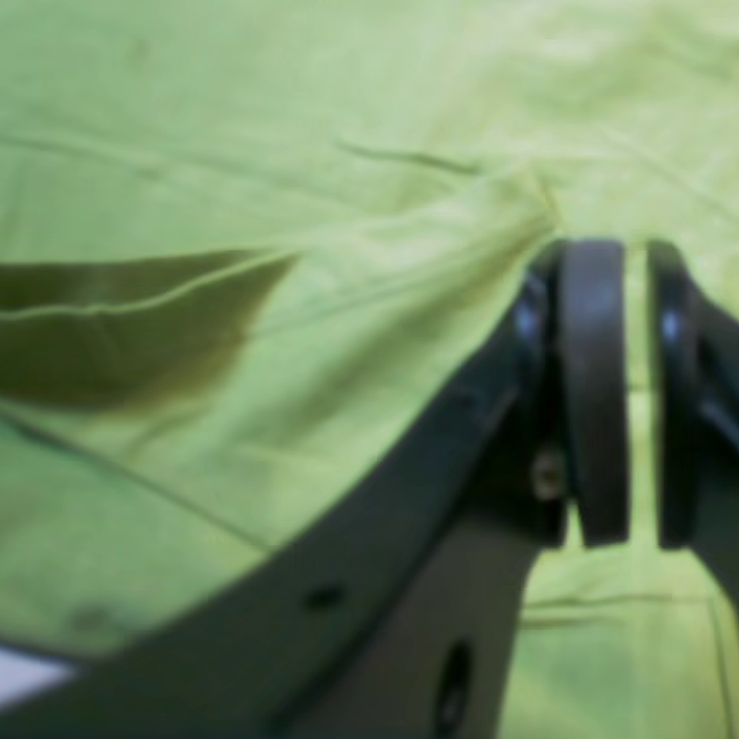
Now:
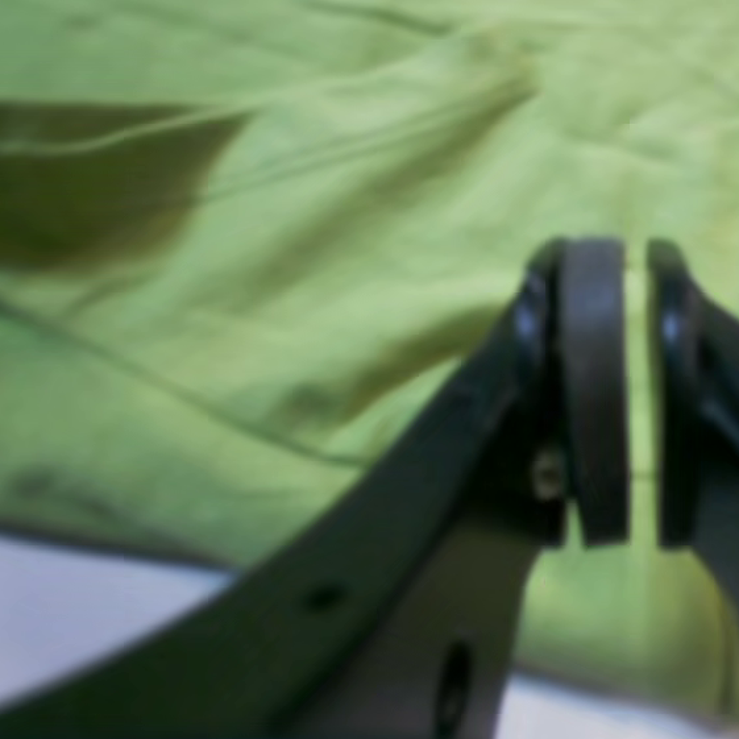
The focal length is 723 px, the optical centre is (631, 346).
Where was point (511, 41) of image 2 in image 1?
[535, 178]
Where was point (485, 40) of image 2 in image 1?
[513, 180]
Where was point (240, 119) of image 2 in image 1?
[288, 260]
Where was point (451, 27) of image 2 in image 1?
[481, 168]
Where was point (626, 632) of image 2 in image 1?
out of view
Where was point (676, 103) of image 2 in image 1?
[689, 232]
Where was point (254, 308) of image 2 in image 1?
[296, 440]
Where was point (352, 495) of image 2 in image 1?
on the gripper
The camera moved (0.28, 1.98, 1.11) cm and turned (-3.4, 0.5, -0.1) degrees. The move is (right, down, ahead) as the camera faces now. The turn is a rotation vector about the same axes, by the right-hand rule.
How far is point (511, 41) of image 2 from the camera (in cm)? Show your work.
Same point in image 1: (535, 178)
Lens distortion: small
Corrected for the turn = (535, 178) rotated by (3.4, -0.5, 0.1) degrees = (527, 132)
Shift in y = 132 - 41 = 91 px
Pixels from centre = 132 - 346 = -214 px
Depth = (focal length · move down - pixels from centre · move ahead) / shift = (723 · 1.98 - (-214) · 1.11) / 91 = (1431.54 - (-237.54)) / 91 = 1669.08 / 91 = 18.3 cm
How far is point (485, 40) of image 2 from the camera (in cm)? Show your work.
Same point in image 1: (513, 180)
Lens distortion: small
Corrected for the turn = (513, 180) rotated by (3.4, -0.5, 0.1) degrees = (505, 134)
Shift in y = 134 - 40 = 94 px
Pixels from centre = 134 - 346 = -212 px
Depth = (focal length · move down - pixels from centre · move ahead) / shift = (723 · 1.98 - (-212) · 1.11) / 94 = (1431.54 - (-235.32)) / 94 = 1666.86 / 94 = 17.7 cm
